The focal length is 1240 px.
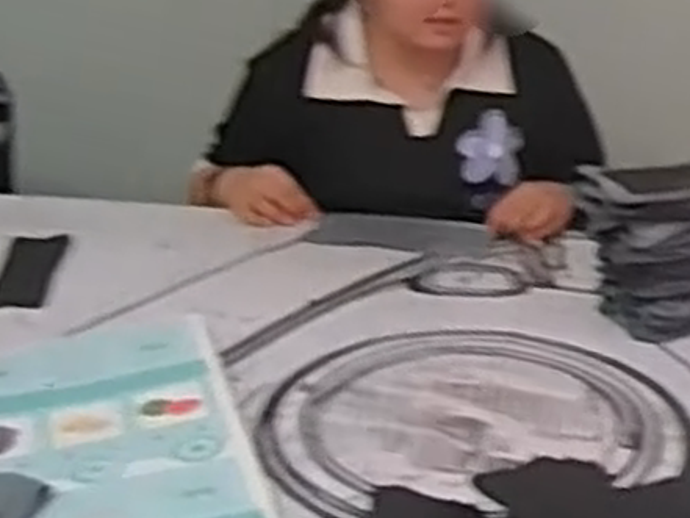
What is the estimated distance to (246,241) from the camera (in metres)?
1.596

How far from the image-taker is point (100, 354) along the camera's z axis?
123.8 cm

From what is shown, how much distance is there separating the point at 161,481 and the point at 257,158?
81.2cm

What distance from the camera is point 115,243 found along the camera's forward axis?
1.565m

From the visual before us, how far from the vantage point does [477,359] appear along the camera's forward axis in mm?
1221

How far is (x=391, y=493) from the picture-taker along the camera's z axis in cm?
84.8

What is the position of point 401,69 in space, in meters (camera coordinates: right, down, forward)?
(0.083, -0.265, 1.756)

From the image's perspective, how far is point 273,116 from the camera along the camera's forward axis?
1.770 meters

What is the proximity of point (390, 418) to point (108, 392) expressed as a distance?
0.261m

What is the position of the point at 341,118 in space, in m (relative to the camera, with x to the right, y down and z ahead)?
(0.000, -0.202, 1.808)

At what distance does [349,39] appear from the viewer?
5.947 ft

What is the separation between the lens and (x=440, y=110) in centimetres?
179.2

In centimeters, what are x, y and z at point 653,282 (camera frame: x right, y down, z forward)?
(32.1, 2.4, 126.1)

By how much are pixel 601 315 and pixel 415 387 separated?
0.267m

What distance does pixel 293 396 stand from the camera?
1.175 metres
